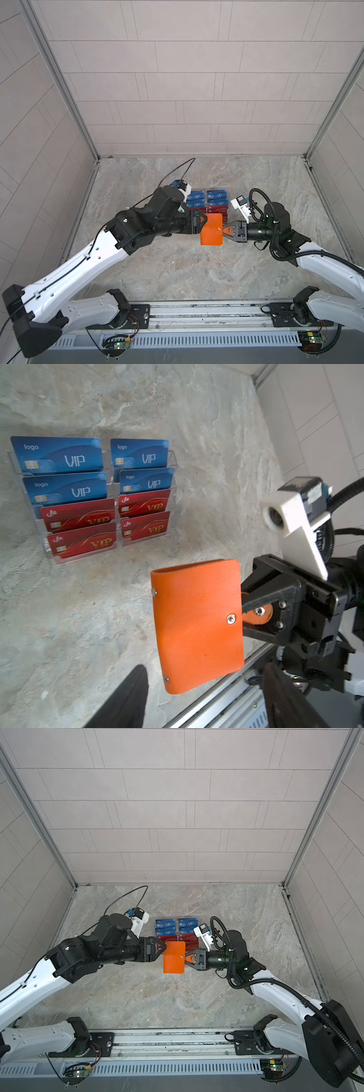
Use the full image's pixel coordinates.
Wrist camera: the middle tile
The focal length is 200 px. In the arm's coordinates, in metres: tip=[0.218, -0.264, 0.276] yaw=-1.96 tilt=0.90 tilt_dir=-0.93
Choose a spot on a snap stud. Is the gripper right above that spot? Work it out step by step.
Snap stud: pixel (230, 619)
Where the gripper would land: (105, 636)
Gap right in the picture ≈ 0.063 m
Gap up in the picture ≈ 0.024 m
Picture right, in the arm's axes = (cos(yaw), sin(yaw)) = (cos(-1.96), sin(-1.96)) = (-0.379, -0.925)
Picture up, in the arm's axes = (-sin(yaw), cos(yaw)) = (0.925, -0.379)
Move = gap right × picture right + gap up × picture up = 0.063 × (-0.379, -0.925) + 0.024 × (0.925, -0.379) = (-0.002, -0.067) m
Target = tip + move = (0.218, -0.264) + (-0.002, -0.067) = (0.216, -0.331) m
Distance to move = √((-0.002)² + (-0.067)²) = 0.067 m
Lined up (within 0.02 m)? 0.067 ≥ 0.02, so no
